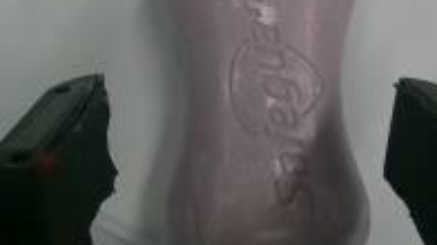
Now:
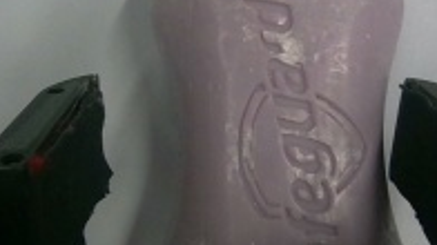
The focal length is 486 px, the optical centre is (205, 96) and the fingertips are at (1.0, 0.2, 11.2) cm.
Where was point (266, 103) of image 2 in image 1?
[250, 52]
